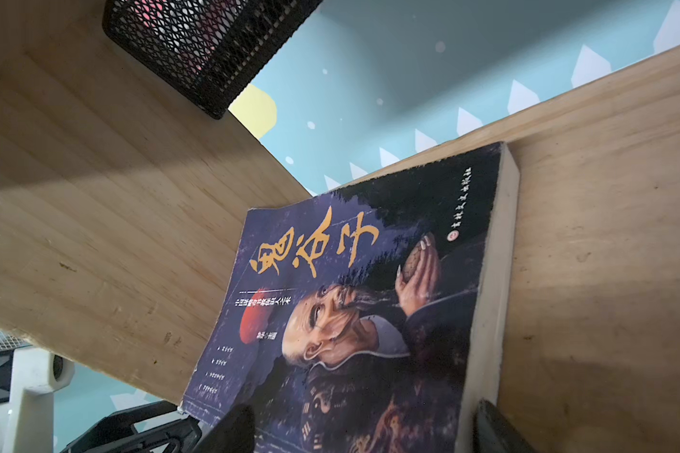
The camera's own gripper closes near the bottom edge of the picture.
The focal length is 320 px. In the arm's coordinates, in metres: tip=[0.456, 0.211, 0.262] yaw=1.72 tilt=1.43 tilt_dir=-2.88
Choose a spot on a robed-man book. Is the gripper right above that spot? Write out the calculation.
Robed-man book: at (358, 325)
Going straight down, the gripper lands at: (384, 441)
Gap right in the picture ≈ -0.006 m
Gap up in the picture ≈ 0.042 m
Picture right, in the arm's axes = (cos(yaw), sin(yaw)) = (cos(1.72), sin(1.72)) = (-0.149, 0.989)
Picture up, in the arm's axes = (-sin(yaw), cos(yaw)) = (-0.989, -0.149)
Move = gap right * picture right + gap up * picture up = -0.006 * (-0.149, 0.989) + 0.042 * (-0.989, -0.149) = (-0.041, -0.012) m
New position = tip + move = (0.456, 0.211) + (-0.041, -0.012) = (0.415, 0.199) m
Distance to move = sqrt((-0.041)^2 + (-0.012)^2) = 0.043 m
Lined up (within 0.02 m)? 0.043 >= 0.02, so no
